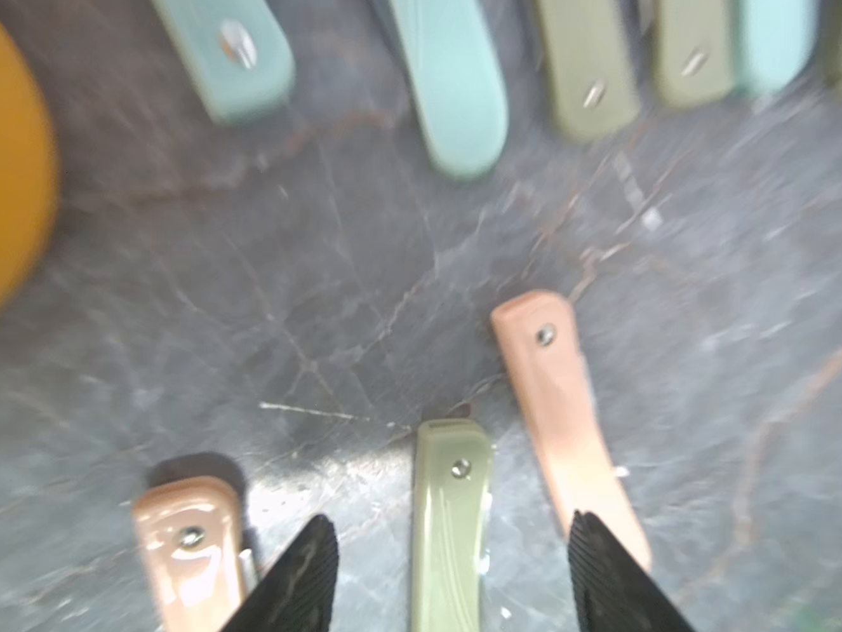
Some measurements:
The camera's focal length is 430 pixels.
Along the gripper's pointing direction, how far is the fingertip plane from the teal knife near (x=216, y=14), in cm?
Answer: About 4.0 cm.
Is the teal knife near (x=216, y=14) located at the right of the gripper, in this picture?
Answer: no
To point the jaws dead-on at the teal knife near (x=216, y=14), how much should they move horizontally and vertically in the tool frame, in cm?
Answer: 4.8 cm left, 9.6 cm up.
